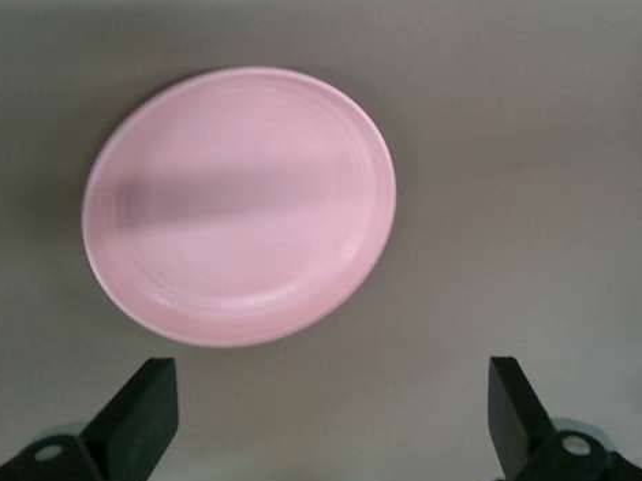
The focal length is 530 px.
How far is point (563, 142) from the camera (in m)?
0.454
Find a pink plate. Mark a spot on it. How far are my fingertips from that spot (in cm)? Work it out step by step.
Where the fingertips would meet: pixel (334, 368), depth ≈ 16.4 cm
Pink plate: pixel (241, 197), depth ≈ 35.6 cm
Forward = object depth - fingertip depth = 35.6 - 16.4 = 19.2 cm
Right of the fingertips ≈ -7.5 cm
Down from the fingertips ≈ -4.3 cm
Distance = √(forward² + right² + down²) = √(19.2² + (-7.5)² + (-4.3)²) = 21.1 cm
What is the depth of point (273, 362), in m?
0.424
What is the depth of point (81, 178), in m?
0.315
